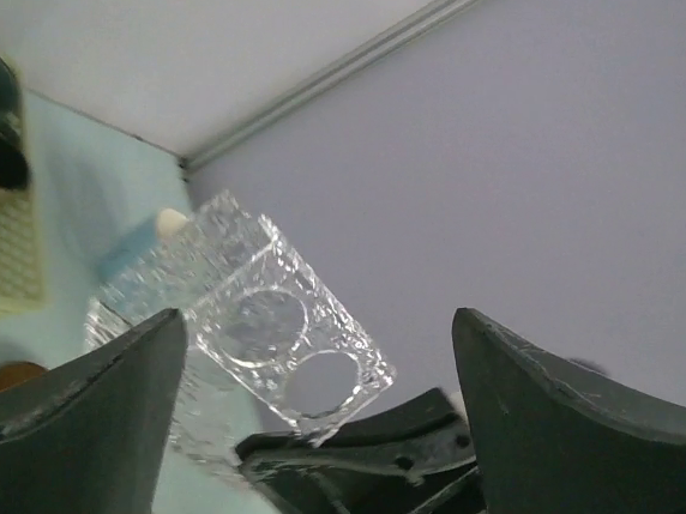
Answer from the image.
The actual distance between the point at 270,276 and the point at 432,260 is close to 64 cm.
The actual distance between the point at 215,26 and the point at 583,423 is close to 74 cm.
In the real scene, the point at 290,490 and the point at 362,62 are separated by 78 cm, point to point.
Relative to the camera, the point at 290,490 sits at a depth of 25 cm.
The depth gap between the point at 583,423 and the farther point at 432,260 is 75 cm.
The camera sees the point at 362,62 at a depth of 89 cm.
